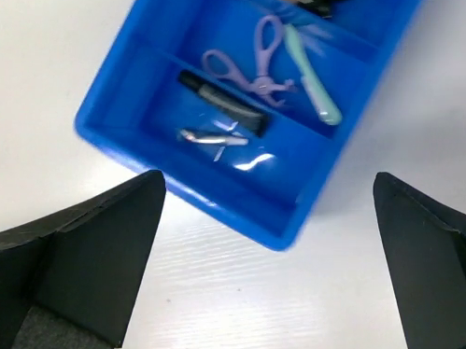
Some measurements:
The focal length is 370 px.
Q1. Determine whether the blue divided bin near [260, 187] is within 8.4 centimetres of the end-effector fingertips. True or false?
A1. false

